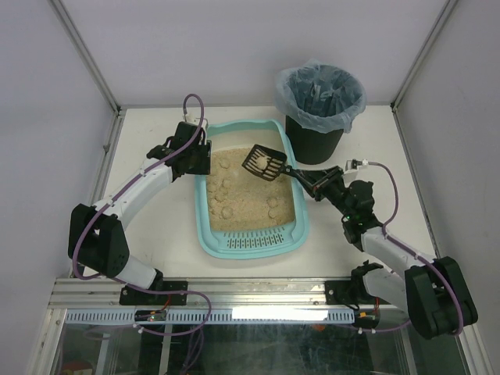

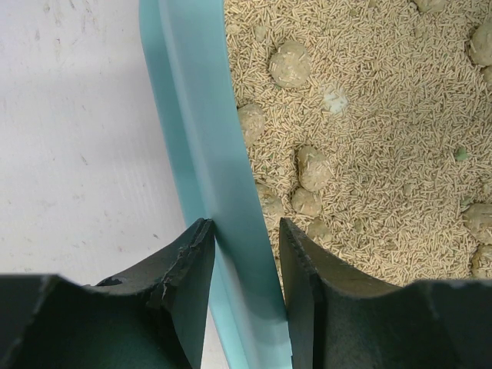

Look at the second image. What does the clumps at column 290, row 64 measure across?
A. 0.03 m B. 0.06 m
A
